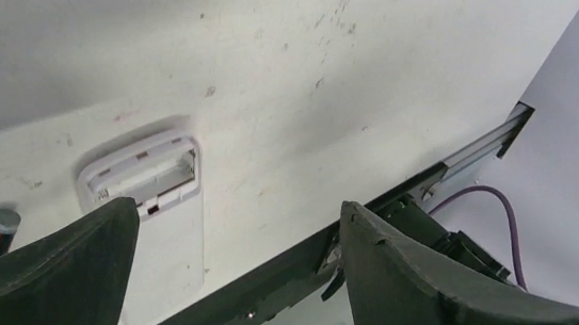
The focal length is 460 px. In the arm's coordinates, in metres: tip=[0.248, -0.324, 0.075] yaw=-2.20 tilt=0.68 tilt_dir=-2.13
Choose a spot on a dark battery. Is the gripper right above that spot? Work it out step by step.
Dark battery: at (2, 221)
Spot straight below the gripper: (138, 101)
Error right in the image: about -0.064 m
Error up in the image: about -0.021 m
Image right, in the arm's axes = (cos(yaw), sin(yaw)) = (cos(-2.20), sin(-2.20)) = (-0.589, -0.808)
Image up, in the arm's axes = (-sin(yaw), cos(yaw)) = (0.808, -0.589)
Move = error right * image right + error up * image up = -0.064 * (-0.589, -0.808) + (-0.021) * (0.808, -0.589) = (0.021, 0.064) m
Goal = tip + move = (0.248, -0.324) + (0.021, 0.064) = (0.269, -0.260) m
Distance to move = sqrt(0.021^2 + 0.064^2) = 0.067 m
Lined up (within 0.02 m)? 0.067 >= 0.02, so no
